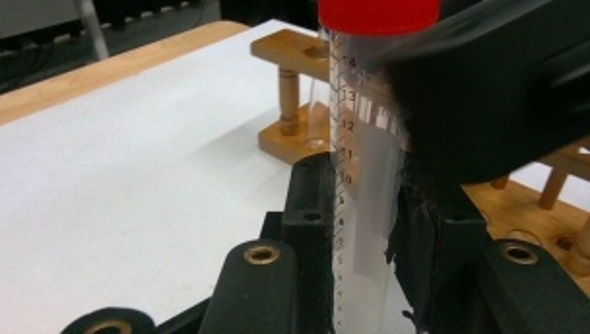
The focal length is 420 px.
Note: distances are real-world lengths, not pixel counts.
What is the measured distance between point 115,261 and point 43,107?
250 mm

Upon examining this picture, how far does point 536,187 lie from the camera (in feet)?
0.945

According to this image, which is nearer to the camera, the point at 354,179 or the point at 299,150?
the point at 354,179

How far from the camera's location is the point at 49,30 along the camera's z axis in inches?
77.52

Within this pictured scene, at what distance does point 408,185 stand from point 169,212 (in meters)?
0.222

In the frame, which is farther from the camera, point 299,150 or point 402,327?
point 299,150

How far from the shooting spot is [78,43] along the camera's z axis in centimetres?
204.1

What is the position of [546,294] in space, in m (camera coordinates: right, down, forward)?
(0.036, 0.018, 0.057)

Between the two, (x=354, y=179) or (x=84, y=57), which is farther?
(x=84, y=57)

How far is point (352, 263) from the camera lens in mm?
91

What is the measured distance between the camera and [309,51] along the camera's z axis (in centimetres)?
26.8

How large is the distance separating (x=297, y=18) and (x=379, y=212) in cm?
126.3

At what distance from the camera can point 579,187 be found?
286 mm

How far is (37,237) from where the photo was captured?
0.864 ft

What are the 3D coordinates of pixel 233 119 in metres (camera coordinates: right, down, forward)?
(-0.051, -0.040, 0.366)

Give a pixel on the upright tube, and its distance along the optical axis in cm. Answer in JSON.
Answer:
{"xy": [363, 204], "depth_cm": 8.0}

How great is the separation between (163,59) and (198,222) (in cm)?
30.1

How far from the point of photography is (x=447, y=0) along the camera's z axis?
0.338 ft
